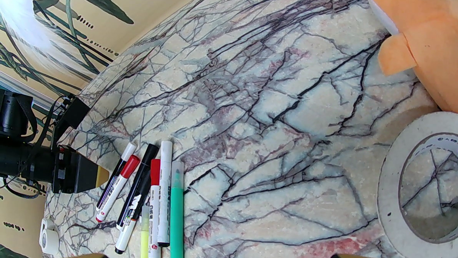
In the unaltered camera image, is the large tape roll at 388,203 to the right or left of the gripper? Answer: right
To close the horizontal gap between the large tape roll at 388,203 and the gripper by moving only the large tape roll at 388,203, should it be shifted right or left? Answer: left
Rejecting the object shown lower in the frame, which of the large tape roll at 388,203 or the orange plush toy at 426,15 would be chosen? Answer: the orange plush toy
